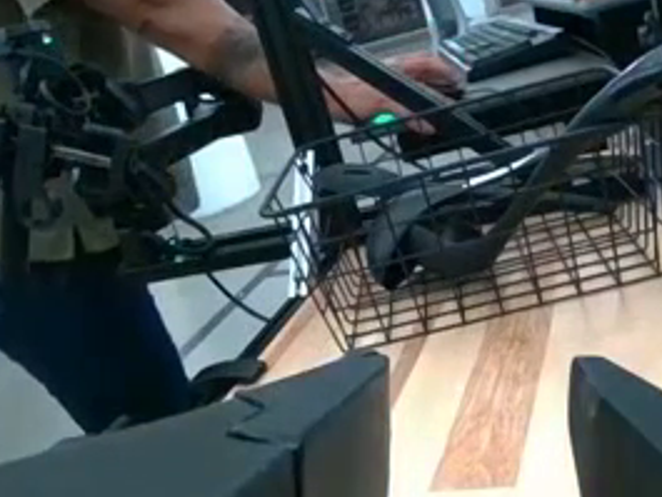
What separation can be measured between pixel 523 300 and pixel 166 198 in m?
0.484

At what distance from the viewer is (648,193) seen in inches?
25.67

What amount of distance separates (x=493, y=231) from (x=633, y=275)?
10.8 centimetres

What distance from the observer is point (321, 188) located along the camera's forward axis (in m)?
0.744

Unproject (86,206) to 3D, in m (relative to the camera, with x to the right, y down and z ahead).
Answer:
(-0.273, -0.048, 0.944)

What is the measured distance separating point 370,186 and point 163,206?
335 millimetres

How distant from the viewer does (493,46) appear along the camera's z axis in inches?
48.30

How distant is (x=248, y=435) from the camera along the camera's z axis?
0.070 metres

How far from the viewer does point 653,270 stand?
22.19 inches

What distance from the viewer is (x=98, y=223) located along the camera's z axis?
3.190ft

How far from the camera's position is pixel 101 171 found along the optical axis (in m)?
0.869

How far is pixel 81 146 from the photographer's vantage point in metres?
0.813

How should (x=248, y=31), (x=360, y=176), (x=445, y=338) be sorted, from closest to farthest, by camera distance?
1. (x=445, y=338)
2. (x=360, y=176)
3. (x=248, y=31)

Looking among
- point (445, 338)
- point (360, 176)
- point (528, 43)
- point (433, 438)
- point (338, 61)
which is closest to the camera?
point (433, 438)

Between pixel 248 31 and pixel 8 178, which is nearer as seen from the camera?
pixel 8 178

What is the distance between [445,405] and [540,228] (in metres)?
0.278

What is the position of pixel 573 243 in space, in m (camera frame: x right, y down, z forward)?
(0.197, -0.004, 0.641)

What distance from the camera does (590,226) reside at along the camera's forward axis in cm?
67.7

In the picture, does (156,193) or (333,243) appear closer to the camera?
(333,243)

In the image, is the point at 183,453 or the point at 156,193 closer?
the point at 183,453

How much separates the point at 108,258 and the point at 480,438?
67.2 cm

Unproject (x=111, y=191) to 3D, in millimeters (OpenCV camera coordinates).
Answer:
(-231, -61, 889)

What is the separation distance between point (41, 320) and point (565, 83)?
71.1cm
